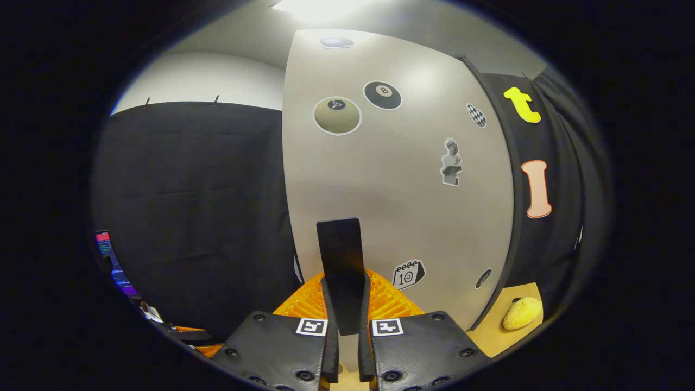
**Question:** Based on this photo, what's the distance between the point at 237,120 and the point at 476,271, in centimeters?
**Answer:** 56.3 centimeters.

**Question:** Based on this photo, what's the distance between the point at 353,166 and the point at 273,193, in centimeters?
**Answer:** 26.1 centimeters.

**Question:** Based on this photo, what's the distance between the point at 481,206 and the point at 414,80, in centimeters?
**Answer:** 20.6 centimeters.

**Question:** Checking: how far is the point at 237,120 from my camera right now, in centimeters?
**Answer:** 29.7 centimeters.

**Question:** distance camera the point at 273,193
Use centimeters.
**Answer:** 34.4 centimeters.

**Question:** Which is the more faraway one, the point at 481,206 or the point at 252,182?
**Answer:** The point at 252,182.

